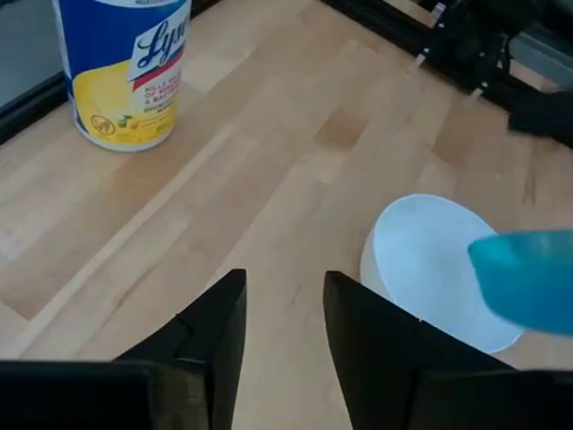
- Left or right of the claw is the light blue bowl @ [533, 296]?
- Right.
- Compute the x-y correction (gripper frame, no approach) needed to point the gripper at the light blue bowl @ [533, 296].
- 177 millimeters to the right, 79 millimeters down.
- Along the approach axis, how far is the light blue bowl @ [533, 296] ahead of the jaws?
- 124 millimeters.
